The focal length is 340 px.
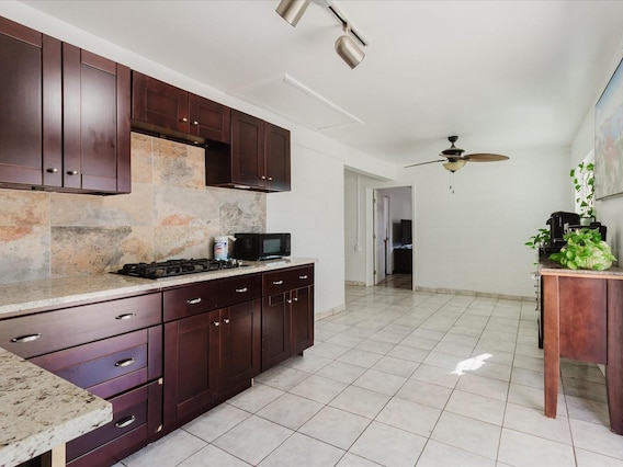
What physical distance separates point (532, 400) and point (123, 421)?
2728 millimetres

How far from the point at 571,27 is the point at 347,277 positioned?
578 cm

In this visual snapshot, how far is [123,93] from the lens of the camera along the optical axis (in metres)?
2.21

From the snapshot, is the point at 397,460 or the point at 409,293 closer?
the point at 397,460

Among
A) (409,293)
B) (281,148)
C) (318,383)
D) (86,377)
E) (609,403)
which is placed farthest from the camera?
(409,293)

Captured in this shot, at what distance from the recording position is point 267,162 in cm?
331

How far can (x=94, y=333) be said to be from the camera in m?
1.73

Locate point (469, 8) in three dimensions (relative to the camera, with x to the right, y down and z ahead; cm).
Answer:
(95, -135, 203)

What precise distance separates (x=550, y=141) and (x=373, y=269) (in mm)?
3860

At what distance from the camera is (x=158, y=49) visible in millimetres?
2531

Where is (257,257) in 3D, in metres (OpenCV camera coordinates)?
(-0.50, 0.22, 3.13)

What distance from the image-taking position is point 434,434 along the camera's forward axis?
2.10 meters

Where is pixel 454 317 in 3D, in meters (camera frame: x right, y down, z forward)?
(2.03, 1.19, 4.80)

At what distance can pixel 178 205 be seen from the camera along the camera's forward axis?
2884 millimetres

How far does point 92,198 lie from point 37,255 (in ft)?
1.58

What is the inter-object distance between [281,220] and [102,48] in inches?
87.8

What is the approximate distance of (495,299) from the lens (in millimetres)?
5921

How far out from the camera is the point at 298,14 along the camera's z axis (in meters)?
1.70

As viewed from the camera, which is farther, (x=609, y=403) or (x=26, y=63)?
(x=609, y=403)

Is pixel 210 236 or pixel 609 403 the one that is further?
pixel 210 236

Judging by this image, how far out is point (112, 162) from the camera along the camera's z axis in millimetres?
2147

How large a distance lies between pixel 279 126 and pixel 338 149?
1.52 metres

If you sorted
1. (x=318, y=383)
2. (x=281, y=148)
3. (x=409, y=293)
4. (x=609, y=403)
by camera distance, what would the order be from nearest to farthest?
(x=609, y=403), (x=318, y=383), (x=281, y=148), (x=409, y=293)
